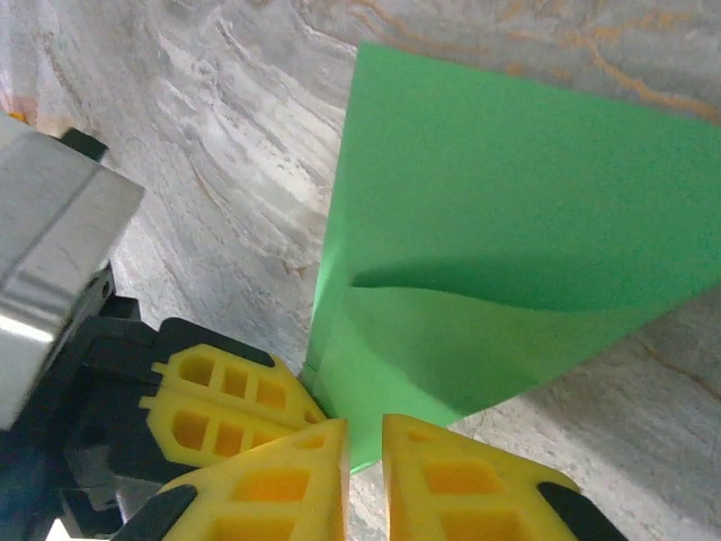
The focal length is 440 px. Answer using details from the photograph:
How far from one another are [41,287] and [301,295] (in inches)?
3.42

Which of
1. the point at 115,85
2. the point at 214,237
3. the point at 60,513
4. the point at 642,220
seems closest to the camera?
the point at 642,220

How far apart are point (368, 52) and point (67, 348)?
0.114 m

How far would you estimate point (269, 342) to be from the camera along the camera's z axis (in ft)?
0.554

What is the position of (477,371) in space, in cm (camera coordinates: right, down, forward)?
(2.8, 2.4, 10.7)

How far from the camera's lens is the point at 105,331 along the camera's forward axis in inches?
5.00

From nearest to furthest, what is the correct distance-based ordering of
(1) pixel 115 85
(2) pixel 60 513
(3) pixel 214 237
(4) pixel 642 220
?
(4) pixel 642 220
(2) pixel 60 513
(3) pixel 214 237
(1) pixel 115 85

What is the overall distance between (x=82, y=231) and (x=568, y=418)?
0.344ft

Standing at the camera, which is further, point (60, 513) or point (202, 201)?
point (202, 201)

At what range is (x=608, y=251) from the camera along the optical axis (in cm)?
8.5

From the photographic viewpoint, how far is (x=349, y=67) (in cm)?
11.8

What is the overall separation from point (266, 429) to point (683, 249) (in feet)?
0.372

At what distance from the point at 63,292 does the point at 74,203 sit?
0.018 metres

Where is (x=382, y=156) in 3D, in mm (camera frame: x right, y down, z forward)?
(5, -30, 116)

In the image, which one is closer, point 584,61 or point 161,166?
point 584,61

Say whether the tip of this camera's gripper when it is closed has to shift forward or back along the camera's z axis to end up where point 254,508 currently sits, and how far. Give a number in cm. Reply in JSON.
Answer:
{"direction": "back", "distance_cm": 3.4}

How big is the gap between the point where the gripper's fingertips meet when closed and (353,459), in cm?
5.8

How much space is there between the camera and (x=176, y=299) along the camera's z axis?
216 mm

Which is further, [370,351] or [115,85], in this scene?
[115,85]

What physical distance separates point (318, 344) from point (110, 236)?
0.079m

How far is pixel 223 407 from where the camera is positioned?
5.06 inches

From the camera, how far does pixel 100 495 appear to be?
0.118m

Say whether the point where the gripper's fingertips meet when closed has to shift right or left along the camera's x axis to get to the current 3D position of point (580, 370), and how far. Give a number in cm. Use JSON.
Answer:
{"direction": "right", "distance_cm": 4.6}

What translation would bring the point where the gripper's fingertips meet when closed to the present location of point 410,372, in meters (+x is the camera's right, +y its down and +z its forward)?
(0.012, -0.008, 0.026)

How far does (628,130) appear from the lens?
0.259ft

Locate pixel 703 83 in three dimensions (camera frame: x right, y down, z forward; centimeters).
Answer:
(5.6, -3.1, 7.1)

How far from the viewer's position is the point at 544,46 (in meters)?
0.085
